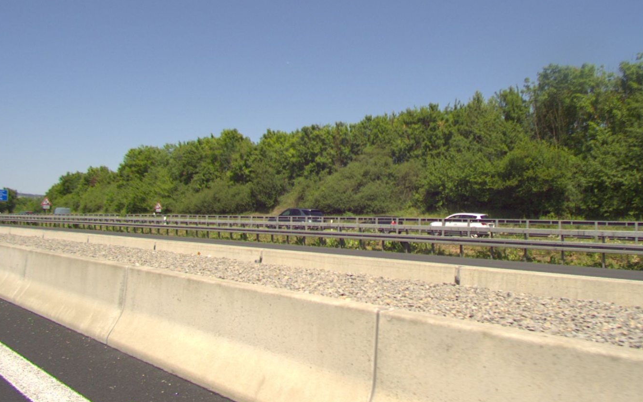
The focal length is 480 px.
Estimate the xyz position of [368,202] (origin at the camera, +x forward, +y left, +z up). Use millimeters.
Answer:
(49208, -4868, -159)

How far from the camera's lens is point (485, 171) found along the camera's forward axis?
39400 mm

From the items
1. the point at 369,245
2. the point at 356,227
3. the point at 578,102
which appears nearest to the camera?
the point at 356,227

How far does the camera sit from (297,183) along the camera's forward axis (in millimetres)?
61068

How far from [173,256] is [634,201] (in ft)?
115

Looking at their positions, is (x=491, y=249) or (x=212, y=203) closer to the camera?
(x=491, y=249)

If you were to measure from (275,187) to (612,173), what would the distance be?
38.6m

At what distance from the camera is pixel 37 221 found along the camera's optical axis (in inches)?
2221

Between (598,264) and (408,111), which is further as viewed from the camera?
(408,111)

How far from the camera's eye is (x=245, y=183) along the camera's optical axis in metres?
69.5

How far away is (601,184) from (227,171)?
5243 cm

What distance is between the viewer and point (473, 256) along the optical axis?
63.1ft

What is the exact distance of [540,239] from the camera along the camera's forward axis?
64.6ft

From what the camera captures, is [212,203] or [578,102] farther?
[212,203]

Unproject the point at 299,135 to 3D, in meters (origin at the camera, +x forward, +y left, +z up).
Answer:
(75.99, 3.47, 10.16)

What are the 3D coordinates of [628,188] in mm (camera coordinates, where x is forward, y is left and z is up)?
(32604, -21463, 810)

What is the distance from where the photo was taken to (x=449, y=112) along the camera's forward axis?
57.3 m

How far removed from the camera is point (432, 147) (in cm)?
4864

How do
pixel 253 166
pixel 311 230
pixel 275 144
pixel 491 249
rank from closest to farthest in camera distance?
pixel 491 249, pixel 311 230, pixel 253 166, pixel 275 144

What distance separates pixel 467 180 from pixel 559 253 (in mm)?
22682

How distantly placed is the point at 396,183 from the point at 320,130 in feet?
53.2

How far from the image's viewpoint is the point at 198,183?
78.0 meters

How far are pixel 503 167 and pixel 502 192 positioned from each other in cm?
276
